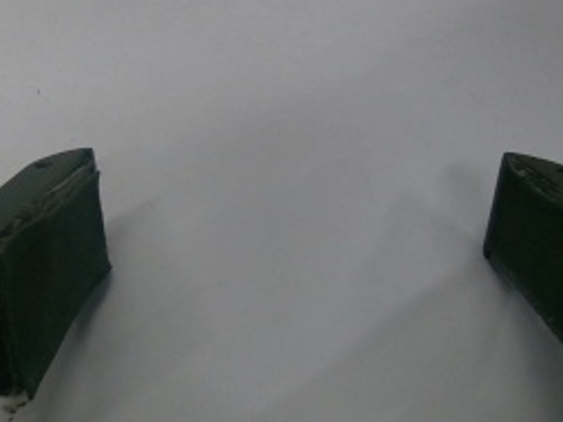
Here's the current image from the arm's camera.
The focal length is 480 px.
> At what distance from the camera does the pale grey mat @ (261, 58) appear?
approximately 13.6 centimeters
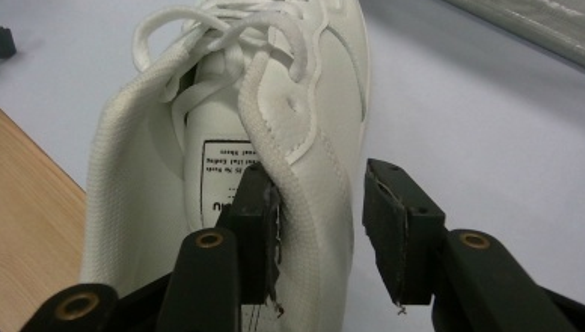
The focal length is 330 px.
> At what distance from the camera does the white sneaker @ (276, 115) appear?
approximately 9.3 centimeters
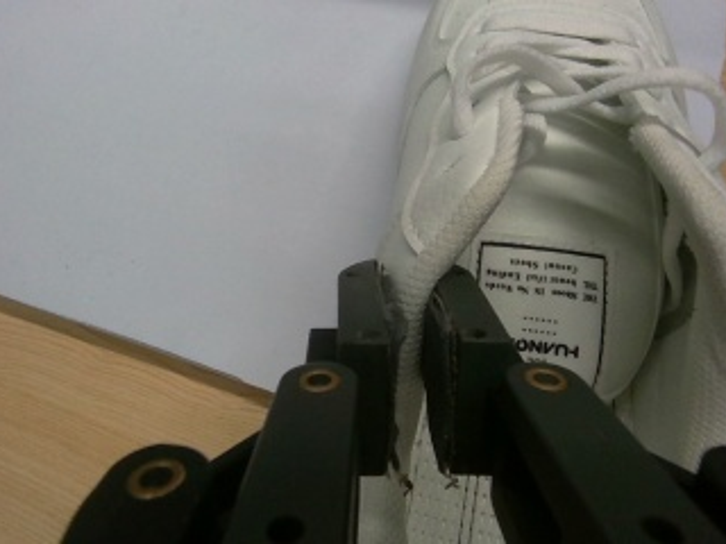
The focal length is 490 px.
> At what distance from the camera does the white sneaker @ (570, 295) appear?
approximately 12.0 centimeters
